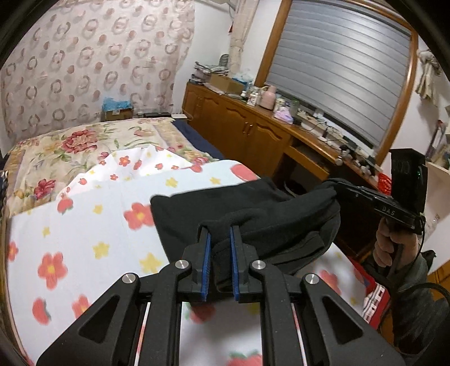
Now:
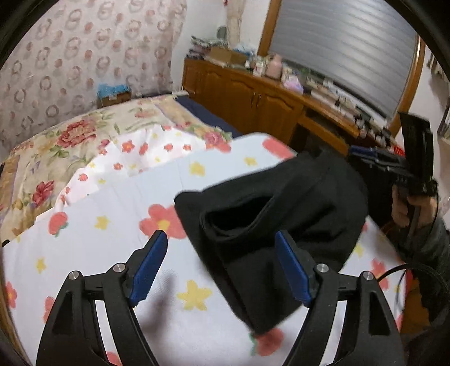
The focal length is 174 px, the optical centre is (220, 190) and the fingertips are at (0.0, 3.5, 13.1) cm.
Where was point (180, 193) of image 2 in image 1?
[154, 196]
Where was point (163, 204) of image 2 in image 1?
[143, 203]
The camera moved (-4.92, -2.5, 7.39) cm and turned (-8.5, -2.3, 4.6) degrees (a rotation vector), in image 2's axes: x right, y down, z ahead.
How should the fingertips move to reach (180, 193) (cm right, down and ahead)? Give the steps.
Same point in image 1: (154, 196)
Lens distortion: too large to triangulate
Estimated depth ≈ 19.3 cm
Right of the camera ≈ -4.6 cm
Down from the camera ≈ 0.3 cm
Offset = (right, down, depth) − fingertips = (-4.6, 0.3, 19.3) − (0.0, 3.5, 13.1) = (-4.6, -3.2, 6.2) cm
Between the fingers? no
